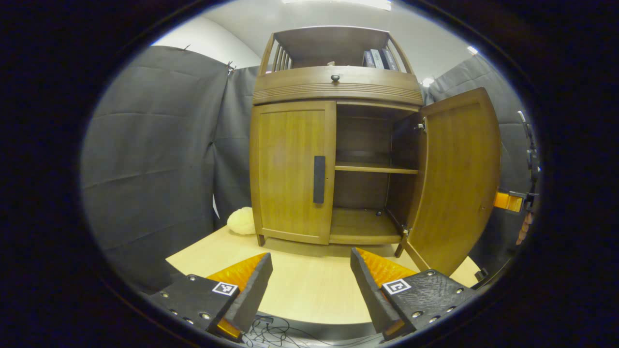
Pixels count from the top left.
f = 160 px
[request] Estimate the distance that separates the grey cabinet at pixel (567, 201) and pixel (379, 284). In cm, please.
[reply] I don't see a grey cabinet.
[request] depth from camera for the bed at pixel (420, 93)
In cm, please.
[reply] I can't find the bed in this picture.
